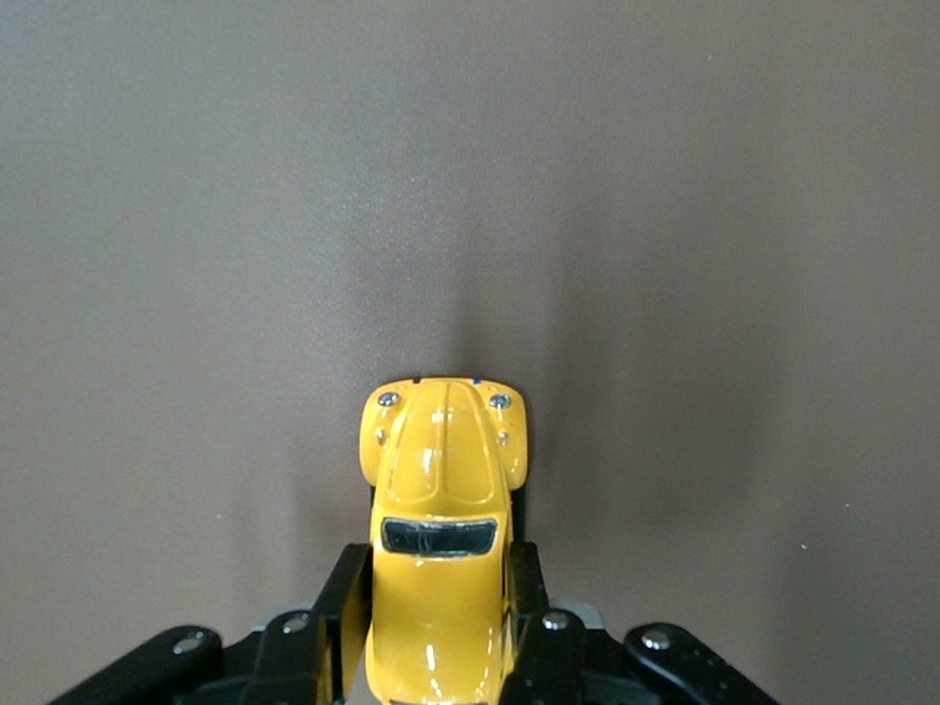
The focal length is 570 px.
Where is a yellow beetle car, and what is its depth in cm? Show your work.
Pixel: (442, 439)
Endpoints: (370, 541), (511, 541)
Apparent span = 511 - 370 = 141 px
Actual span ≈ 3.7 cm
Depth = focal length * actual span / apparent span = 570 * 3.7 / 141 = 15.0 cm
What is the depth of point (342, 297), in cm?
16.7
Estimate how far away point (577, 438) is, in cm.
17.1
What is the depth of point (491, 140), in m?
0.163
